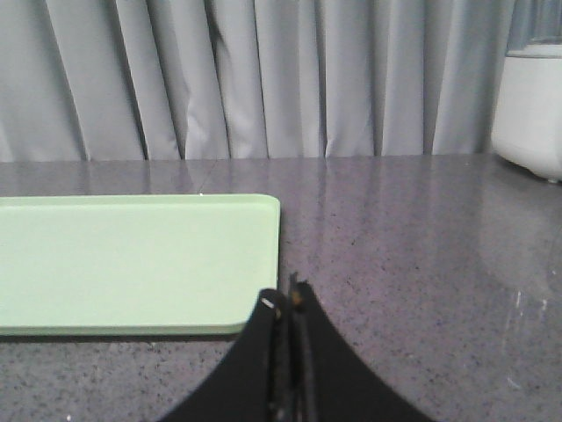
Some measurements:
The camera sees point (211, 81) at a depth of 73 cm.
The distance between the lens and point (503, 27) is 68 cm.
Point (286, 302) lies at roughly 10 cm from the camera.
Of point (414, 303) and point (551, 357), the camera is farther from point (414, 303).
